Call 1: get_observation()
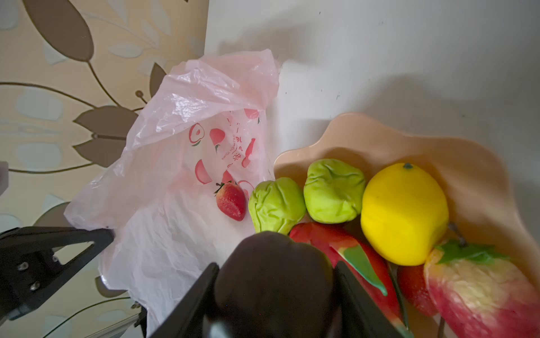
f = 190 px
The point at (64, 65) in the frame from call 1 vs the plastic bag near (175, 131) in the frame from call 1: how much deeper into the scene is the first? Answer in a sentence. Along the viewing axis, the point at (64, 65) in the frame from call 1 lies beyond the plastic bag near (175, 131) in the frame from call 1 by 19.1 centimetres.
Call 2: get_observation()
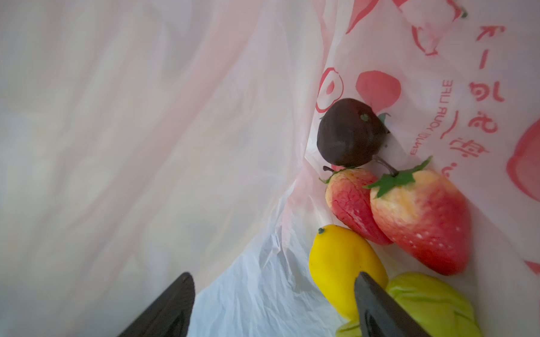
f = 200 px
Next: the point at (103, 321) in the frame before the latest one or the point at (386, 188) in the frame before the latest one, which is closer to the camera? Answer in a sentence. The point at (103, 321) in the frame before the latest one and the point at (386, 188) in the frame before the latest one differ in depth, and the closer of them is the point at (386, 188) in the frame before the latest one.
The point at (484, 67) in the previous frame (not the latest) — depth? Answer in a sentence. The z-distance from the camera to the point at (484, 67) in the previous frame (not the latest) is 16.4 centimetres.
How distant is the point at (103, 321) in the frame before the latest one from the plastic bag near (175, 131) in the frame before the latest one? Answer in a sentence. As the crow flies, the plastic bag near (175, 131) in the frame before the latest one to the point at (103, 321) in the frame before the latest one is 70.9 centimetres.
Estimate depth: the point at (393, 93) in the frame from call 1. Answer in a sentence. Measured from the camera, the point at (393, 93) in the frame from call 1 is 21.2 centimetres away.
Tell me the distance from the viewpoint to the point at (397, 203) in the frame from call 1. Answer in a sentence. From the lens, the point at (397, 203) in the frame from call 1 is about 14.8 centimetres away.
